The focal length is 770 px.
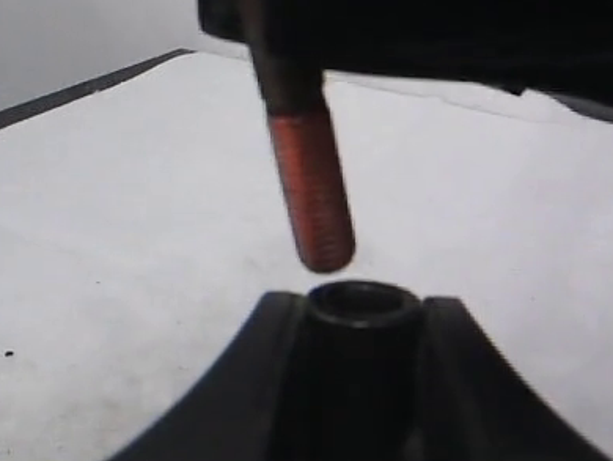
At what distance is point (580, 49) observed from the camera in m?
0.108

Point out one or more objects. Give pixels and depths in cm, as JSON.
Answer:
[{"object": "upright black sleeve", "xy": [356, 411], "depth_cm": 10.9}, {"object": "bolt", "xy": [294, 143], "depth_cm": 10.6}]

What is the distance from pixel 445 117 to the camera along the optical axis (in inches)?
27.76

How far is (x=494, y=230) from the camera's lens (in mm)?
519

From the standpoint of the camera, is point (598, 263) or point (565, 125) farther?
point (565, 125)

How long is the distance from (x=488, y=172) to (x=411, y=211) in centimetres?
9.7

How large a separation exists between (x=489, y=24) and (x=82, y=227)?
0.444m

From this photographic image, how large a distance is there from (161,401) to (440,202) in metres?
0.264

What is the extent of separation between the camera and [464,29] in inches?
3.97

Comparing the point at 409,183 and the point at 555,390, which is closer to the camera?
the point at 555,390

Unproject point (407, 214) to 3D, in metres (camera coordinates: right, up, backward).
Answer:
(0.070, 0.011, -0.534)

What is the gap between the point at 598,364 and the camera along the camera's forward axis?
398 mm

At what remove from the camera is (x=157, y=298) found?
444 mm

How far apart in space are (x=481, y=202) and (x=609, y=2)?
0.453m

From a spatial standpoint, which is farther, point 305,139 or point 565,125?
point 565,125

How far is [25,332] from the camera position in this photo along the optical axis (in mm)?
415

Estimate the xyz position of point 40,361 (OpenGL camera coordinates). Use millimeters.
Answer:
(-129, -62, -396)

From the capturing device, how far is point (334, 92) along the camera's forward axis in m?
0.764
